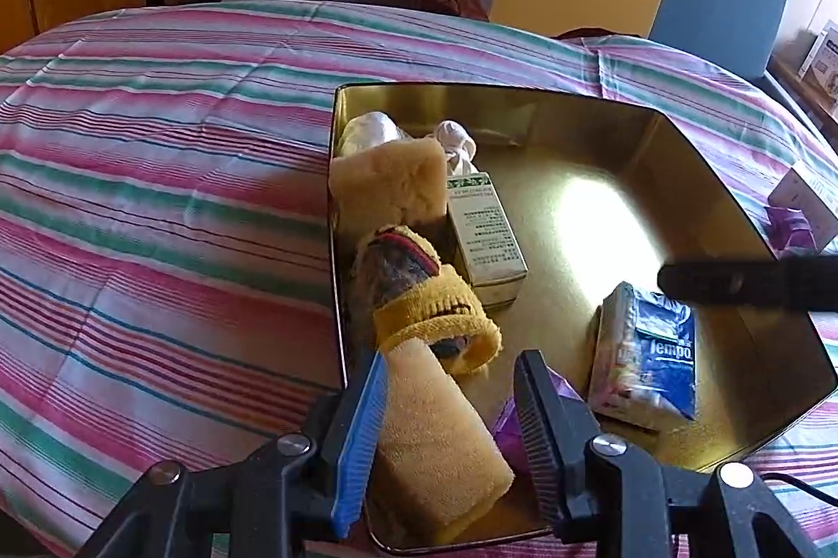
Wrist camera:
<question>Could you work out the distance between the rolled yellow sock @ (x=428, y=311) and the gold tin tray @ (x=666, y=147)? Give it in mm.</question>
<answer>274 mm</answer>
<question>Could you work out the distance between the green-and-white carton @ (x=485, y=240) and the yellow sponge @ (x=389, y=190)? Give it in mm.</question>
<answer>56 mm</answer>
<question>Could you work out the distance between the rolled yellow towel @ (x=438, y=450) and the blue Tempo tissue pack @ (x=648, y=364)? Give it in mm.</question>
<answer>113 mm</answer>
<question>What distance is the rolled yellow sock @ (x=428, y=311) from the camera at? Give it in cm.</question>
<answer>18.0 cm</answer>
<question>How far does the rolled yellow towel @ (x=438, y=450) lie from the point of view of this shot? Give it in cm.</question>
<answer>12.9 cm</answer>
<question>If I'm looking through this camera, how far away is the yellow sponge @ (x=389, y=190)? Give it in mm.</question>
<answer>206 mm</answer>
